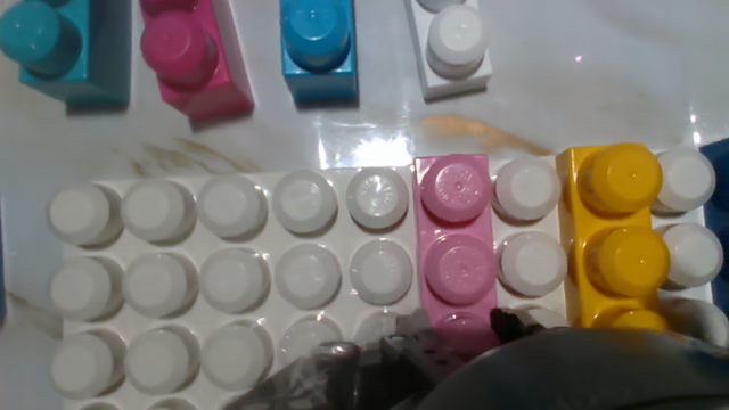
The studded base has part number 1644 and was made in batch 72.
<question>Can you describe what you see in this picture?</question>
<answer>Toy building bricks in several colours are on a shiny surface, some of them attached to a large studded white base, with part of a gripper showing at the bottom.</answer>
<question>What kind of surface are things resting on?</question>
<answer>They are on a glossy, pale surface with a marble-like pattern.</answer>
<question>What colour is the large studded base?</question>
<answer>It is white.</answer>
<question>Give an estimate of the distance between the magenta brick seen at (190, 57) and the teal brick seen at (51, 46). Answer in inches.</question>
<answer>2 in</answer>
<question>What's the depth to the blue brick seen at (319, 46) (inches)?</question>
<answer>8 in</answer>
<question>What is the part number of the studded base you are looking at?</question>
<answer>Part number 1644</answer>
